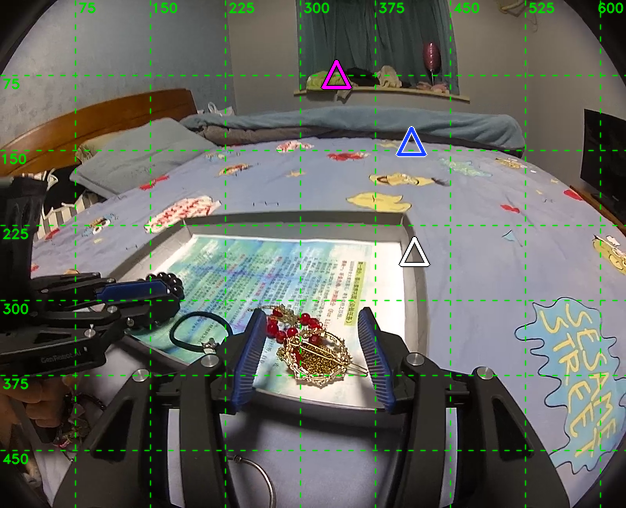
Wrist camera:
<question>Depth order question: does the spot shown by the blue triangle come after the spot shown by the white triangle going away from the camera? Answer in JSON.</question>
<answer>{"value": true}</answer>
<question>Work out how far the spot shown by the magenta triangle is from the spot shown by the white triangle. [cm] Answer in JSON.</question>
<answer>{"value_cm": 224.2}</answer>
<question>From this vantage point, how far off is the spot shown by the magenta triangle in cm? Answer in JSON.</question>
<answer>{"value_cm": 169.8}</answer>
